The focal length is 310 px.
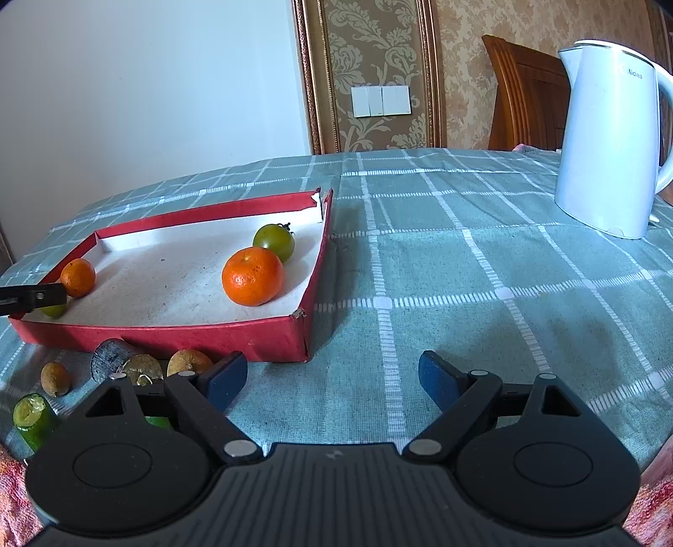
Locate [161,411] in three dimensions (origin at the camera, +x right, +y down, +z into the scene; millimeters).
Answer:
(-52, 40, 80)

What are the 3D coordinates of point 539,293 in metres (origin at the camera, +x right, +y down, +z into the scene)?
(0.154, 0.009, 0.199)

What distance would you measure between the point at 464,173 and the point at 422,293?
32.1cm

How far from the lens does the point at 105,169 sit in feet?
2.452

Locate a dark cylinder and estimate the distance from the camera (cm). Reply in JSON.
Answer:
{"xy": [109, 358], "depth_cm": 14.3}

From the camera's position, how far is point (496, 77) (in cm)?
78.0

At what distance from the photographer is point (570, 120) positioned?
26.8cm

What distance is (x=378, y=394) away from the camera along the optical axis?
0.152 meters

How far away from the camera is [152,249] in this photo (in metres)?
0.321

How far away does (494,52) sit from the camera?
729 mm

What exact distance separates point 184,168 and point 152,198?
384 mm

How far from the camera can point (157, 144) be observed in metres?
0.764

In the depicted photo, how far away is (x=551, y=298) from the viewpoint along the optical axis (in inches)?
7.56

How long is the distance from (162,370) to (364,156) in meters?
0.510

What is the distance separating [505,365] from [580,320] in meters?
0.080

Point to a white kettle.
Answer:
(610, 139)

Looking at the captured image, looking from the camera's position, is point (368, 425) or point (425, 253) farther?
point (425, 253)

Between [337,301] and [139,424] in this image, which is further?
[337,301]

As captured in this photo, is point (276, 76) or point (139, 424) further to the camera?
point (276, 76)
